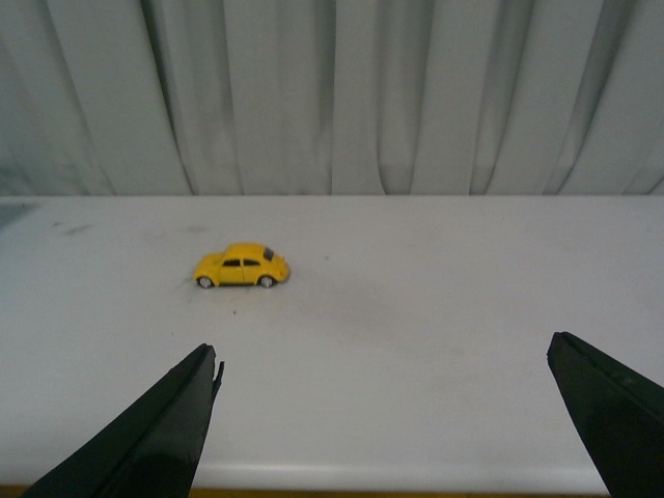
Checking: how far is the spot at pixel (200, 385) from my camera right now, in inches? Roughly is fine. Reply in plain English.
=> The range from the camera to the spot at pixel (200, 385) is 4 inches.
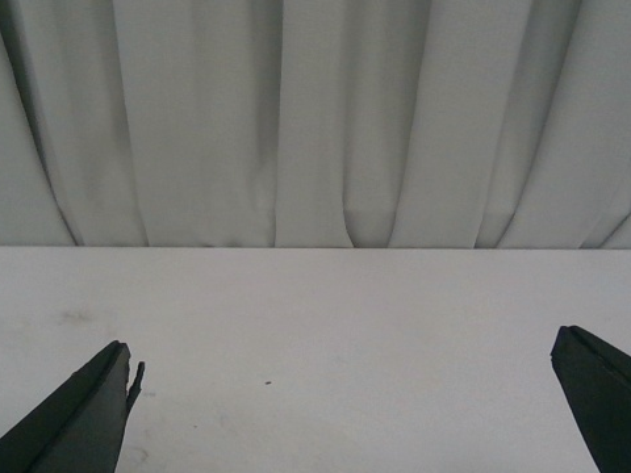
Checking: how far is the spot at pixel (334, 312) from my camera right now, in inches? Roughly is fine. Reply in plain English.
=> The range from the camera to the spot at pixel (334, 312) is 21 inches.
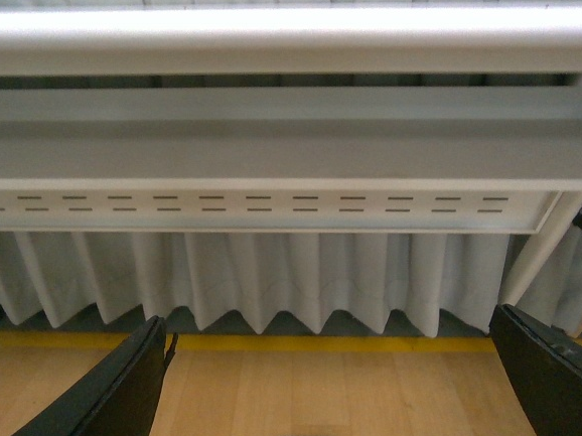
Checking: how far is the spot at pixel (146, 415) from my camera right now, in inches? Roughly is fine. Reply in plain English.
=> The range from the camera to the spot at pixel (146, 415) is 3 inches.
